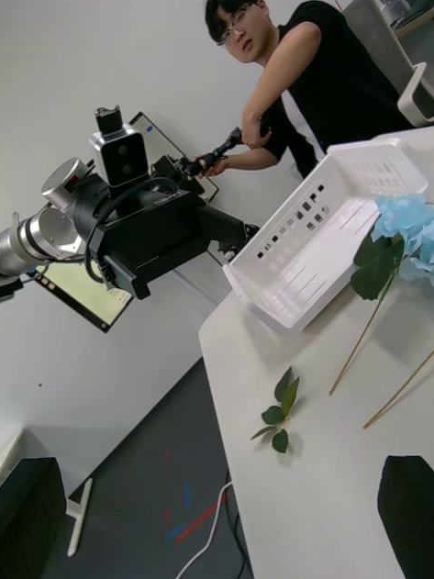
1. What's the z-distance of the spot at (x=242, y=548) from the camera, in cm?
Approximately 137.3cm.
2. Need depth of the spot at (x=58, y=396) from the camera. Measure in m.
Approximately 2.562m.
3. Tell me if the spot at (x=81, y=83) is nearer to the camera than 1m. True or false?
False.
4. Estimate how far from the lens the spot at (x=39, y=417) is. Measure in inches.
Approximately 101.3in.
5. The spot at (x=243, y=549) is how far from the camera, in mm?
Approximately 1369mm.
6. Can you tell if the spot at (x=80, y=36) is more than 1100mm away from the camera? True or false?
True.
